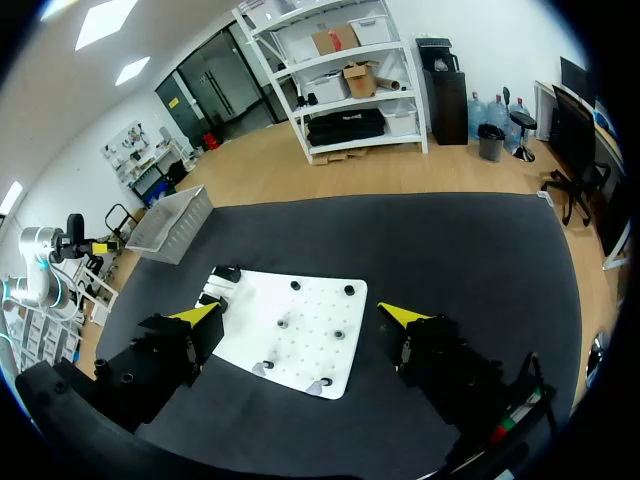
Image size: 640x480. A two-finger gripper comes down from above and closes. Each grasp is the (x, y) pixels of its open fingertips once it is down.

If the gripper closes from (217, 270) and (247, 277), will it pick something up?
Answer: Yes

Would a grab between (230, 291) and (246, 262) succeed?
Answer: Yes

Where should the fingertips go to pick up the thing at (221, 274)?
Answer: [[219, 290], [237, 260]]

